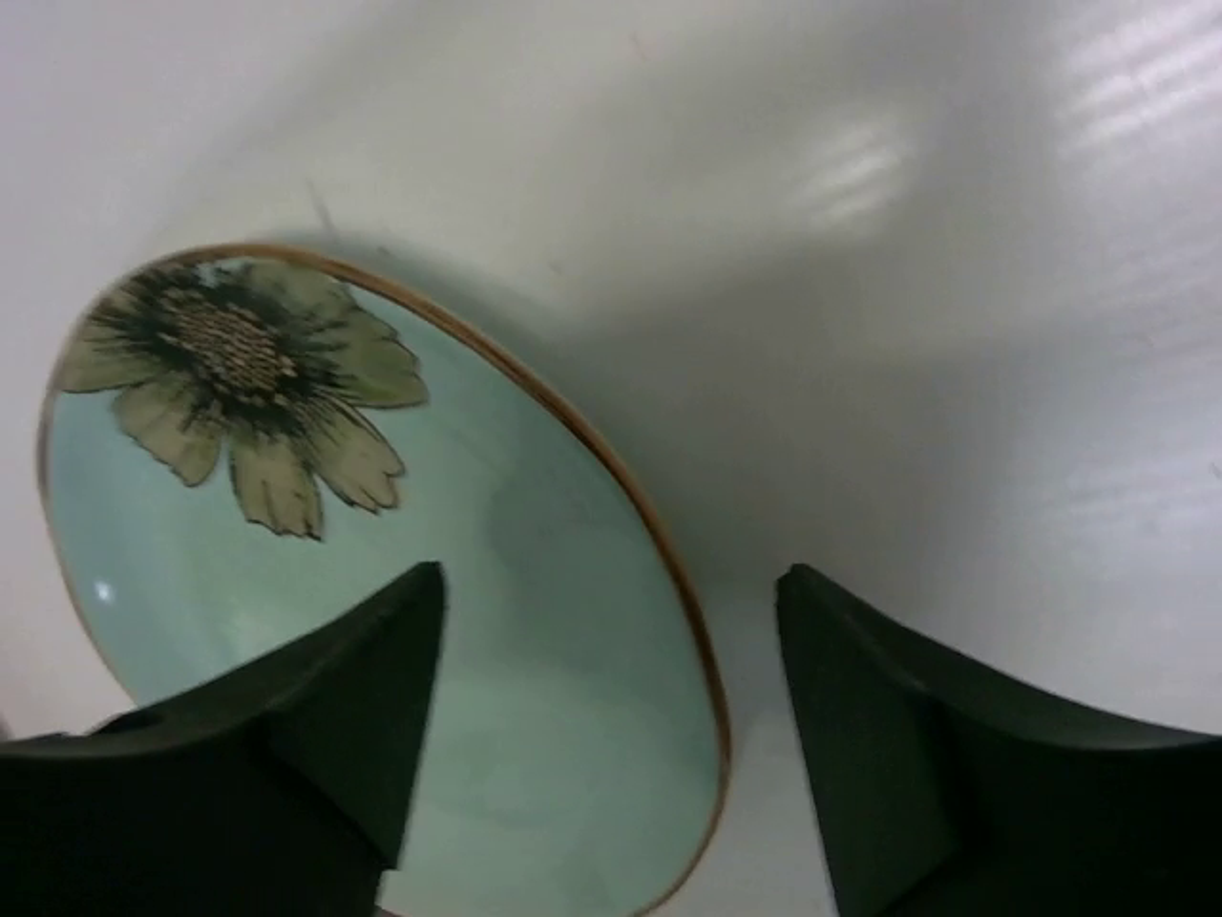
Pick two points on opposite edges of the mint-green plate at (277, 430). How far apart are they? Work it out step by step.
Real size: about 20.4 cm
Edges: (78, 326), (704, 846)
Size in the image = sqrt((704 - 78)^2 + (846 - 326)^2) = 814 px
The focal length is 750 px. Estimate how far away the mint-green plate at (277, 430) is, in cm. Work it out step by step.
Distance from the camera = focal length * real size / size in the image = 750 * 20.4 / 814 = 18.8 cm
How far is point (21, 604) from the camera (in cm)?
28.3
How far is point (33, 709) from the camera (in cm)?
31.4
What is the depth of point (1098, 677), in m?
0.141
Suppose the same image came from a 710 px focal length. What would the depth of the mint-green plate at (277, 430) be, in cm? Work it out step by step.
Distance from the camera = focal length * real size / size in the image = 710 * 20.4 / 814 = 17.8 cm
